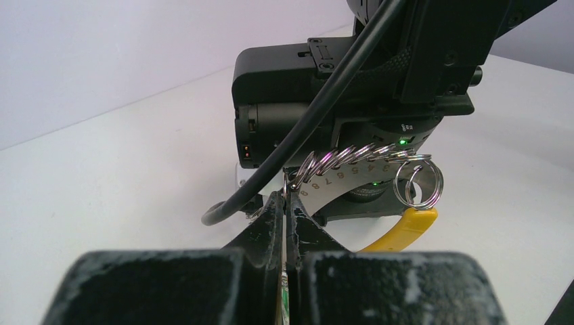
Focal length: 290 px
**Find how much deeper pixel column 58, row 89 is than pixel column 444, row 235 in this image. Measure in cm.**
21.0

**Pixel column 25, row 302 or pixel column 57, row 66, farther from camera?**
pixel column 57, row 66

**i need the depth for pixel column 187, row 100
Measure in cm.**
60.0

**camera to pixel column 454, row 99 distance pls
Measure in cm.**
15.7

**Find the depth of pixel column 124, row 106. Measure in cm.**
60.2

